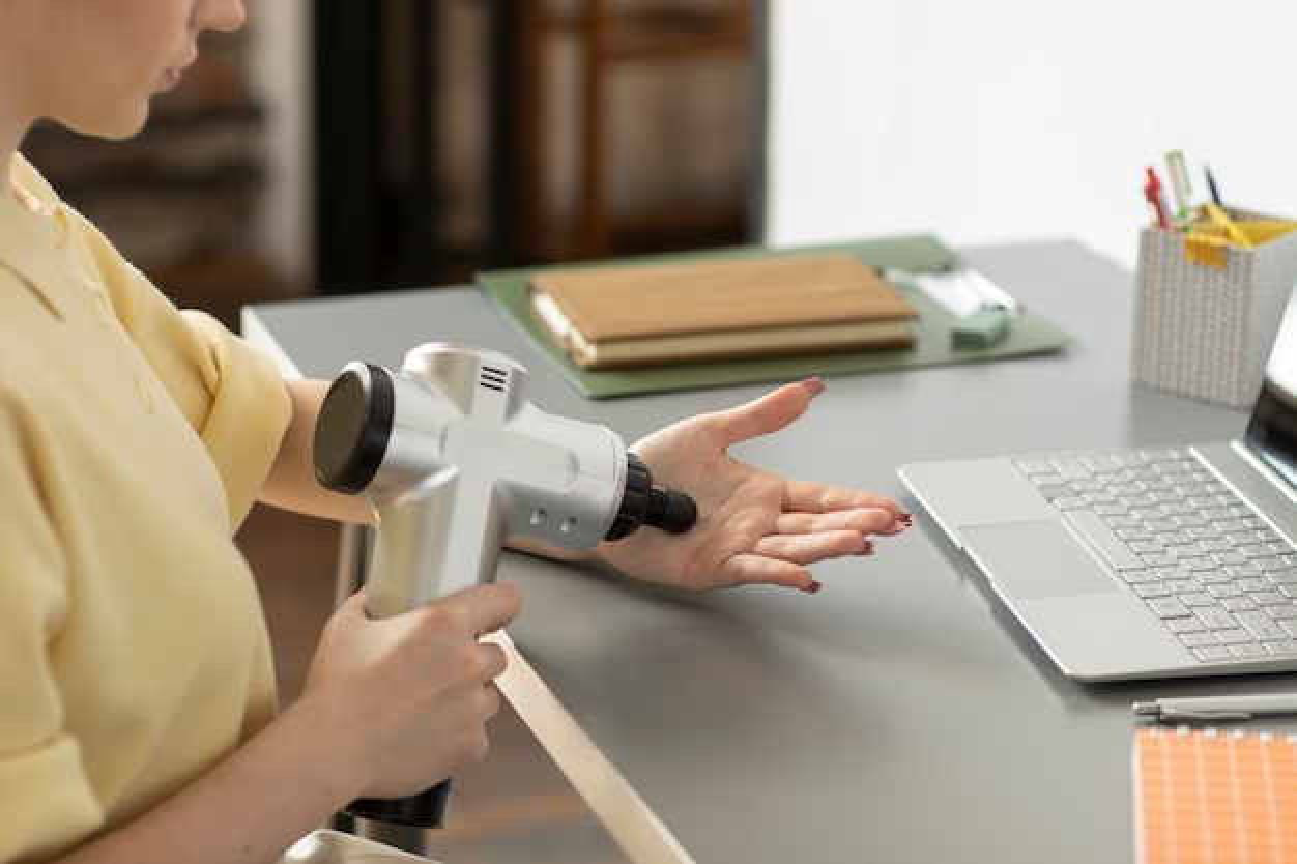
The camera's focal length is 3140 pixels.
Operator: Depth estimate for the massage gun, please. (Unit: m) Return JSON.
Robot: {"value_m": 1.39}
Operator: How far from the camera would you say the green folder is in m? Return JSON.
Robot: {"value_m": 1.80}
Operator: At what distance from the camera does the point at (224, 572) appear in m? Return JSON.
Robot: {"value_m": 1.34}
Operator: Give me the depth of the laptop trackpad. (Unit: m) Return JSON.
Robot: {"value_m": 1.52}
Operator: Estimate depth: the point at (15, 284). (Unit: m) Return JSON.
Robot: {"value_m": 1.32}
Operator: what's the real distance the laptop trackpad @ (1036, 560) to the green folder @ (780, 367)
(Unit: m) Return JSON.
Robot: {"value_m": 0.32}
